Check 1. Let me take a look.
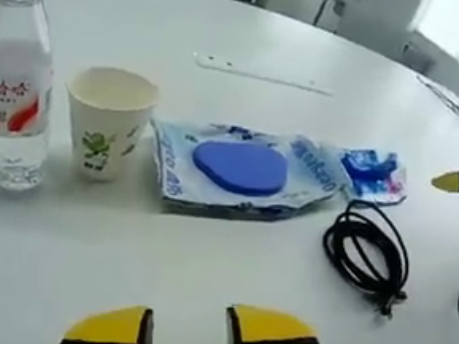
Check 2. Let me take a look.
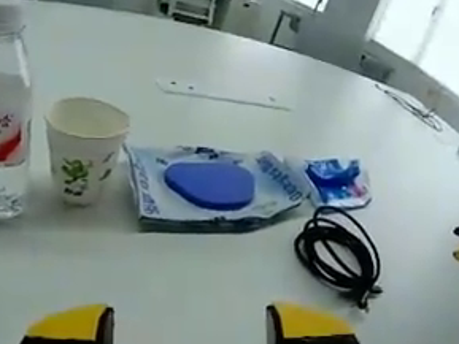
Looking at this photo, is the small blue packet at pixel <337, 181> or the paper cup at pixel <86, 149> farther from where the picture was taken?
Out of the small blue packet at pixel <337, 181> and the paper cup at pixel <86, 149>, the one further from the camera is the small blue packet.
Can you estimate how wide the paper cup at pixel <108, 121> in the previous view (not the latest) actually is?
To grasp the paper cup at pixel <108, 121> in the previous view (not the latest), the gripper must open about 5.9 centimeters.
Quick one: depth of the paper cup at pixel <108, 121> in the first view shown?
The paper cup at pixel <108, 121> in the first view shown is at a depth of 24.0 centimeters.
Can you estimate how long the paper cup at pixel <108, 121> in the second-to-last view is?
Judging from the image, the paper cup at pixel <108, 121> in the second-to-last view is about 9.8 centimeters long.
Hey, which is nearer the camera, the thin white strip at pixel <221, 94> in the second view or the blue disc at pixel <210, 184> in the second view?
Between the thin white strip at pixel <221, 94> in the second view and the blue disc at pixel <210, 184> in the second view, the one more in the foreground is the blue disc.
